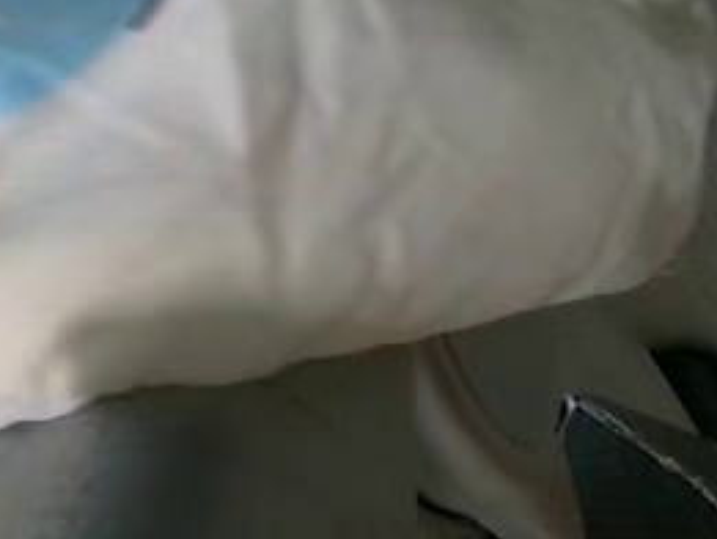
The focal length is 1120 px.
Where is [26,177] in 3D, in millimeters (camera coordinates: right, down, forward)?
(-45, -13, 147)

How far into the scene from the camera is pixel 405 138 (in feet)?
0.522

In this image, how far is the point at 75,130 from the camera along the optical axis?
14.6 cm

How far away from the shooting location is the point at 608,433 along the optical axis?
0.360ft

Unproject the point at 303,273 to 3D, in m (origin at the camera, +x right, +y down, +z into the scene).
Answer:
(-0.008, 0.001, 0.155)

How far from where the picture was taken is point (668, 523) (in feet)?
0.321

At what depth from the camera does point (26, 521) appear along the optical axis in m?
0.124

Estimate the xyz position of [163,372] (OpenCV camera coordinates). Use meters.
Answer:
(-0.026, 0.014, 0.147)

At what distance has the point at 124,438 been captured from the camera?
0.135 meters

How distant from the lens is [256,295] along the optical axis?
0.152 m

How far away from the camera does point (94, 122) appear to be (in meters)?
0.146

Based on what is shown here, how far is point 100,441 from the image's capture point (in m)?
0.135

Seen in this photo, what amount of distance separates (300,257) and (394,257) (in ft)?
0.056
